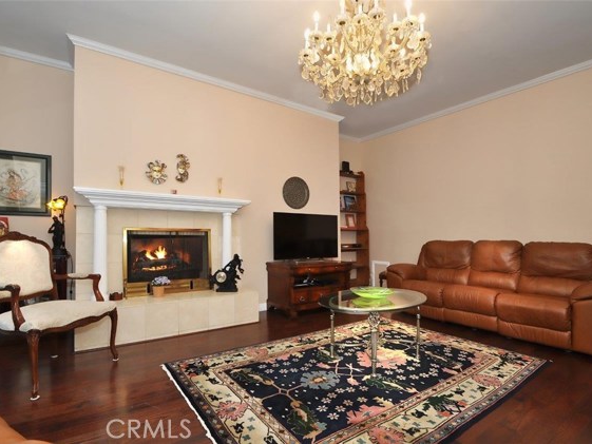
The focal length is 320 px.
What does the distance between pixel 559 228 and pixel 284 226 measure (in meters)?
3.36

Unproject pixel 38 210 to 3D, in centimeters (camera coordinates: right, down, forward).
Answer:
(-291, -13, 363)

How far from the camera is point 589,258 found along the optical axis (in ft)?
10.3

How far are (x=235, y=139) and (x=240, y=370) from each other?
9.48 feet

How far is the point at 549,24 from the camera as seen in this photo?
2864mm

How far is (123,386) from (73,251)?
87.9 inches

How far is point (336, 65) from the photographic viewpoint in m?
2.49

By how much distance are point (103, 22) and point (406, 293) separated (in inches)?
148

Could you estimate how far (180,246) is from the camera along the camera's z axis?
12.7 ft

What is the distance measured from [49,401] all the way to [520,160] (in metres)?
5.27

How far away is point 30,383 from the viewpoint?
2296 millimetres

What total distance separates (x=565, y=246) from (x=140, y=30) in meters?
4.86

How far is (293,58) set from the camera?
11.6ft

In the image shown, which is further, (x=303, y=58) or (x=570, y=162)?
(x=570, y=162)

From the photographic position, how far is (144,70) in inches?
142

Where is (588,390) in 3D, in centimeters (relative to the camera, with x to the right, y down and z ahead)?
(197, 114, 209)

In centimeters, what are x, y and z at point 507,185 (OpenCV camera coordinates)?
(282, -49, 417)

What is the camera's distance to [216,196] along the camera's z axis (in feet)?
13.3

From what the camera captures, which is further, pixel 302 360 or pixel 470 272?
pixel 470 272

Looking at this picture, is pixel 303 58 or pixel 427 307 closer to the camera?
pixel 303 58

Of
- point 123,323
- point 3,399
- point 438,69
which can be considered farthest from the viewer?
point 438,69

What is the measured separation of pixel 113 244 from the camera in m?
3.44

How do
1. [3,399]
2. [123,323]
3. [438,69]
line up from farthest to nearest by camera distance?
1. [438,69]
2. [123,323]
3. [3,399]
